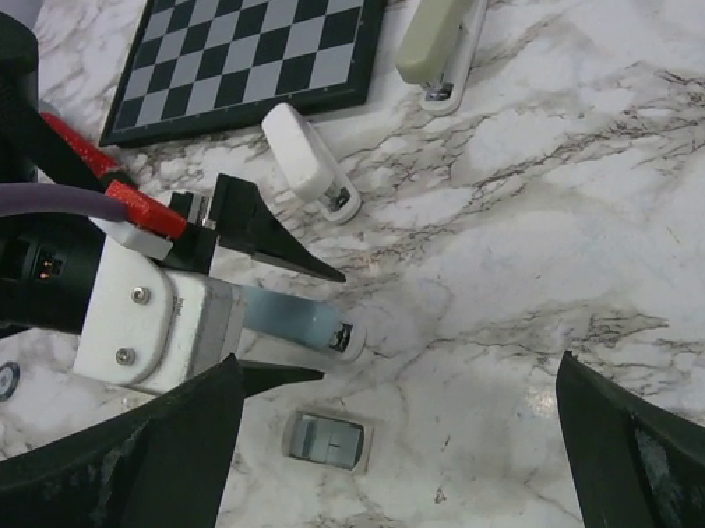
1. What's the distance from the claw tips to the beige stapler located at (441, 23), in m?
0.283 meters.
2. Under 0.15 meters from my fingertips to the white stapler located at (310, 159)?
No.
